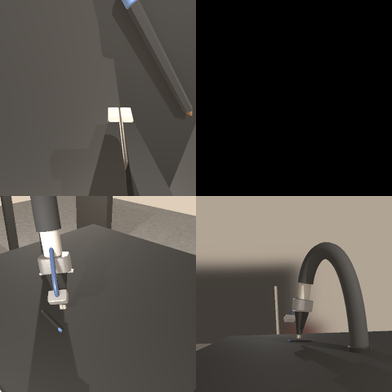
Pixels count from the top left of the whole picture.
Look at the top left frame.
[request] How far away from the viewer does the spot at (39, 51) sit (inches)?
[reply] 4.3in or so.
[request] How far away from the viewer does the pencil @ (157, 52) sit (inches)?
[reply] 3.1in or so.
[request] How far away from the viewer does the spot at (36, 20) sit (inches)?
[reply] 3.8in or so.
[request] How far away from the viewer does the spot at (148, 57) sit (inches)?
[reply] 3.6in or so.
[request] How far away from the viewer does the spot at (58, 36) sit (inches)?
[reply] 3.9in or so.
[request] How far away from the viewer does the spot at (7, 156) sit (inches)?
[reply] 10.2in or so.
